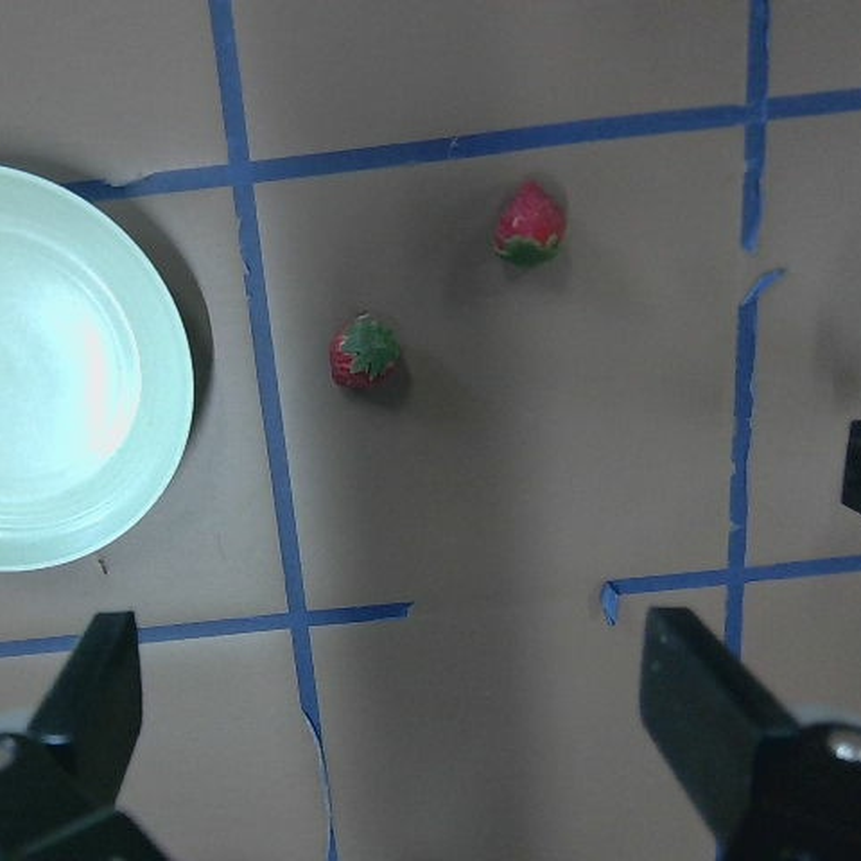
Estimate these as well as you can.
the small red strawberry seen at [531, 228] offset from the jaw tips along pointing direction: 233mm
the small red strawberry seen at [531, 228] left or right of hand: right
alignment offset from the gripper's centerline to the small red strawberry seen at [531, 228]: right by 73mm; up by 80mm
